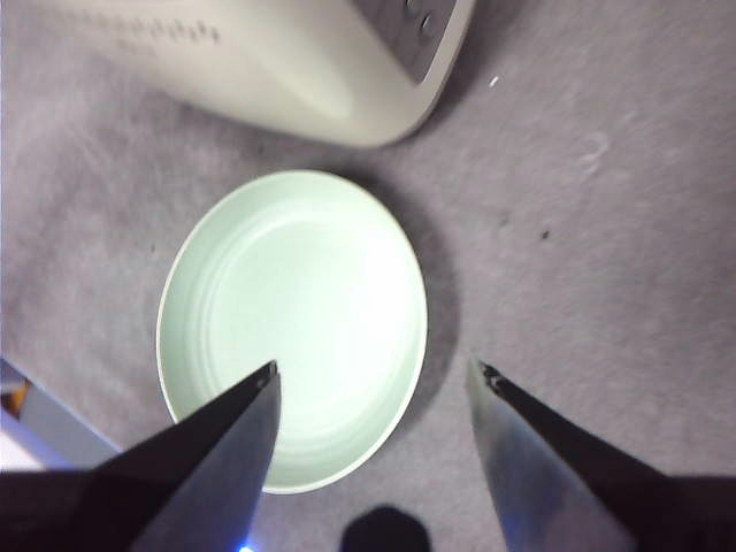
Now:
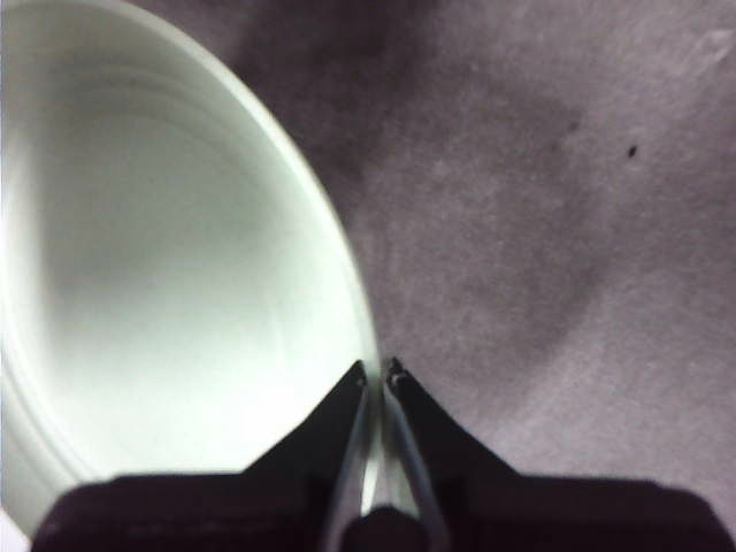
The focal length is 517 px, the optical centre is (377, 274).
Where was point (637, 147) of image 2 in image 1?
[549, 232]
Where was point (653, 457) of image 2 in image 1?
hidden
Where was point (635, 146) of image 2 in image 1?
[547, 231]
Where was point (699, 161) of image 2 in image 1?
[591, 237]
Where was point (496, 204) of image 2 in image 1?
[458, 278]
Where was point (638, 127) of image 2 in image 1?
[548, 218]
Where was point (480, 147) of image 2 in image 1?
[444, 240]
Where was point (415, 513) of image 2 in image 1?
on the gripper
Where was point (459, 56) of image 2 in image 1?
[425, 183]
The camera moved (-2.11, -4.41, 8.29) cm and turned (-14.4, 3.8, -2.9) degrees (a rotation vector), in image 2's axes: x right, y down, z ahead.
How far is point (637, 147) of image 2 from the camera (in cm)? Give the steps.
In image 1: (549, 232)
Lens distortion: small
Without the rotation = (549, 232) rotated by (14.4, -3.8, 2.9) degrees = (525, 106)
Parallax in x = 525 - 637 = -112 px
Pixels from centre = 525 - 377 = 148 px
Depth = (focal length · move right - pixels from centre · move ahead) / parallax = (517 · (-2.11) - 148 · 8.29) / (-112) = (-1090.87 - 1226.92) / (-112) = -2317.79 / (-112) = 20.7 cm
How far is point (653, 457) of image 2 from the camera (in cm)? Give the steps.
In image 1: hidden, so can't triangulate
Estimated depth ≈ 20.9 cm
